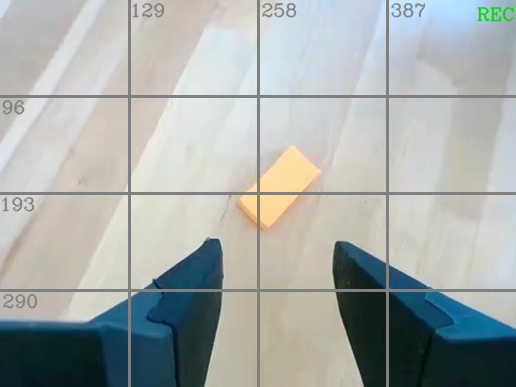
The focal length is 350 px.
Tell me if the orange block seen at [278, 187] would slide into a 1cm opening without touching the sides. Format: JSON {"estimate": false}
